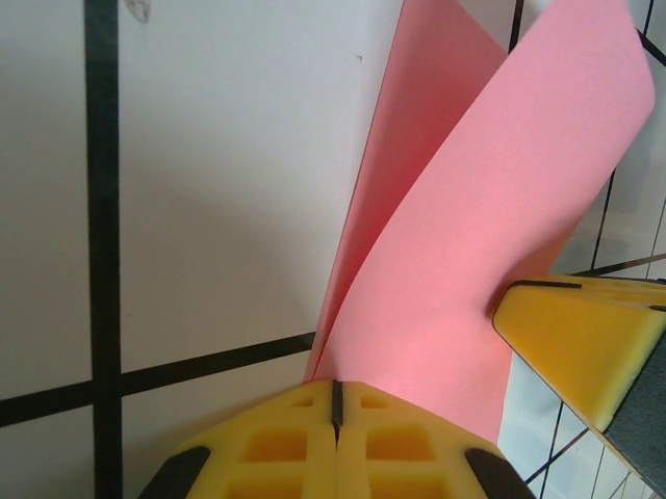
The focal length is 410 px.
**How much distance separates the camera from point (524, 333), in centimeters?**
12.2

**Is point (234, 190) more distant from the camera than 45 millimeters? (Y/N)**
Y

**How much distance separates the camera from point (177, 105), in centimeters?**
6.1

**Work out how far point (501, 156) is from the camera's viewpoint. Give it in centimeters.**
11.6

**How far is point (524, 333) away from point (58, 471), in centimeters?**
11.6

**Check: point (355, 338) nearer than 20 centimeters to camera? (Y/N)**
Y

